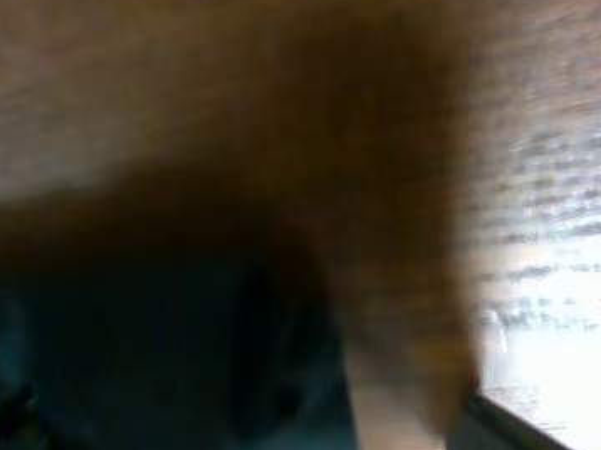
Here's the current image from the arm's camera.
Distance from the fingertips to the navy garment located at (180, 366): 1.6 centimeters.
